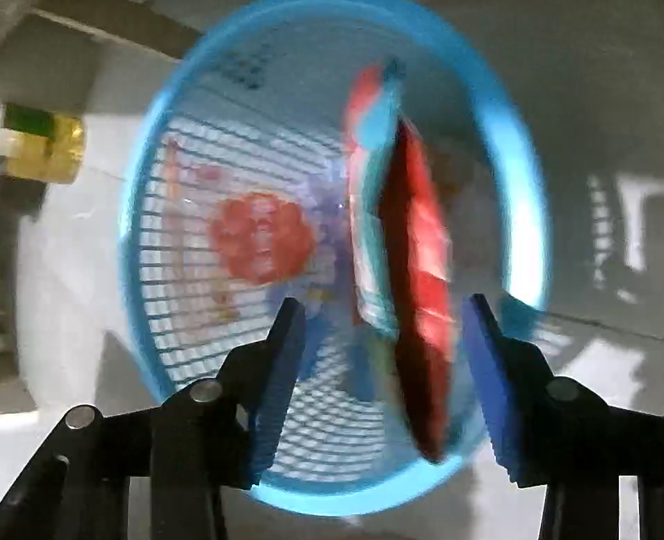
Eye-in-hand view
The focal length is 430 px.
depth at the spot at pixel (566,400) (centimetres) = 7.7
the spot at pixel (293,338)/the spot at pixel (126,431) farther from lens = spot at pixel (293,338)
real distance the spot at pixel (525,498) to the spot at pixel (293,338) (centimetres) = 34.3
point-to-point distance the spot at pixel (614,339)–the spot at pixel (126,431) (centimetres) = 34.8
